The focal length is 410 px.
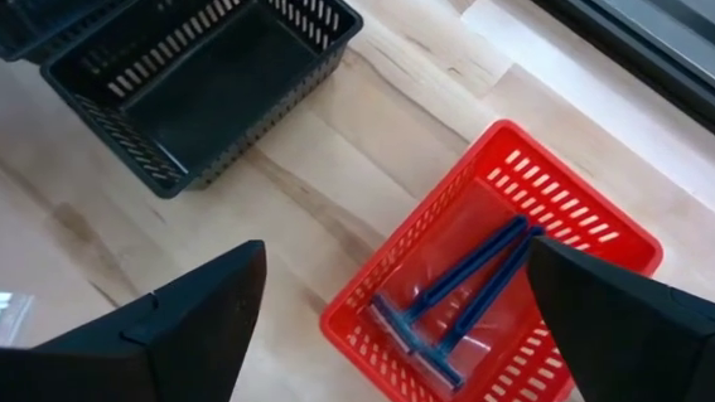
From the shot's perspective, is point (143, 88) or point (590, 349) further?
point (143, 88)

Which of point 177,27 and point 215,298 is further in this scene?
point 177,27

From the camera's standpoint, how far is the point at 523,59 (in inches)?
11.78

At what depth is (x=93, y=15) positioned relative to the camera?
0.815ft

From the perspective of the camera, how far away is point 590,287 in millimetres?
87

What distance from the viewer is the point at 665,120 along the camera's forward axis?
0.289m

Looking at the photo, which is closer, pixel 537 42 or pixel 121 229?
pixel 121 229

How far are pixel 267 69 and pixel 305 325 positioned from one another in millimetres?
176

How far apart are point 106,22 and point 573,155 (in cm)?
30.9

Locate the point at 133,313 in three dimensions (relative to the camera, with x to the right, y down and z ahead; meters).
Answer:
(-0.037, 0.019, 0.069)

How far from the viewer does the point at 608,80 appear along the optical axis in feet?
0.972

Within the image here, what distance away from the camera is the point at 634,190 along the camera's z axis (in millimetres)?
277

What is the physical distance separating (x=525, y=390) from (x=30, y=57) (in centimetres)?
33.5

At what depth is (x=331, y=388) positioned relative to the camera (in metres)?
0.245

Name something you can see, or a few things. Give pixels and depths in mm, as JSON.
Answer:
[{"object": "red basket", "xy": [518, 318], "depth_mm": 253}]

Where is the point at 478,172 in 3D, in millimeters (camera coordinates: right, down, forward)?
(78, -19, 265)

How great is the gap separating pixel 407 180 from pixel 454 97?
7.1 centimetres

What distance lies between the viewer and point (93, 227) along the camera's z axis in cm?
26.5
